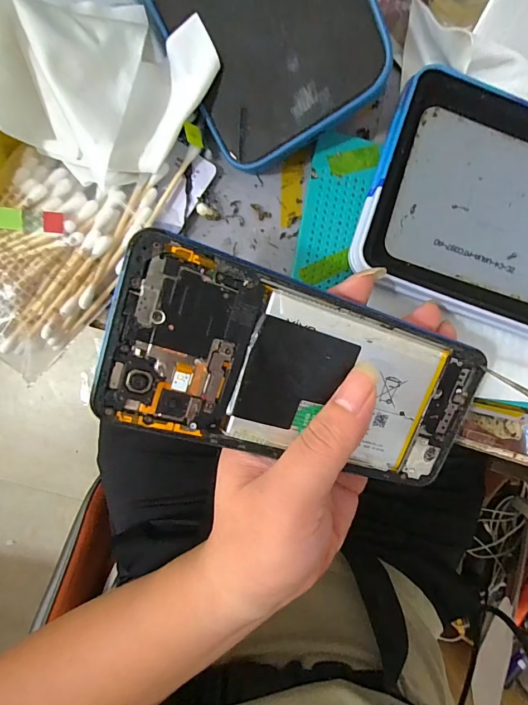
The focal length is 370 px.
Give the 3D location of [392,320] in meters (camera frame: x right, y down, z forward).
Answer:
(0.056, -0.013, 0.156)

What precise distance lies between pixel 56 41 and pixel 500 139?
0.625 feet

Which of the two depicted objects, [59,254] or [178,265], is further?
[59,254]

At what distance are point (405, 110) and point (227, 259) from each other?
111 mm

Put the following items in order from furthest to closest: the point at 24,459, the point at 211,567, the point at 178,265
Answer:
the point at 24,459, the point at 211,567, the point at 178,265

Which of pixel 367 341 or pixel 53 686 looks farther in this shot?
pixel 53 686

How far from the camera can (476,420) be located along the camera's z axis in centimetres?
19.7

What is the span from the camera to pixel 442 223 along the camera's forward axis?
0.577ft

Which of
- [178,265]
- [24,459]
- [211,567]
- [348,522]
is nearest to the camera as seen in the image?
[178,265]

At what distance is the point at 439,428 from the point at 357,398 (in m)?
0.056

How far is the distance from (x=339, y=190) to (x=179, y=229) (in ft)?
0.262

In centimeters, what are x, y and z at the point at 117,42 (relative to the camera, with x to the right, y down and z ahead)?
(-5.7, -12.2, 16.1)

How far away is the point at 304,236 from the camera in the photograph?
0.609 feet

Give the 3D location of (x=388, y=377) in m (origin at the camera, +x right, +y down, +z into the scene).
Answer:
(0.057, 0.011, 0.161)

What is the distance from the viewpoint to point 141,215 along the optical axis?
180 mm

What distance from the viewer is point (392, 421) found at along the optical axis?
0.546ft

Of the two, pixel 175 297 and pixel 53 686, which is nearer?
pixel 175 297

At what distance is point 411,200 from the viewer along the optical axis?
0.574ft

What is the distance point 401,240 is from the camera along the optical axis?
6.91 inches

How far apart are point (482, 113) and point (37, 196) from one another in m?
0.207

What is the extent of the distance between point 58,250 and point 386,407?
6.45 inches

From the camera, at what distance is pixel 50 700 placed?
0.622ft

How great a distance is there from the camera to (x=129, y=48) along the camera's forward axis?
0.164m
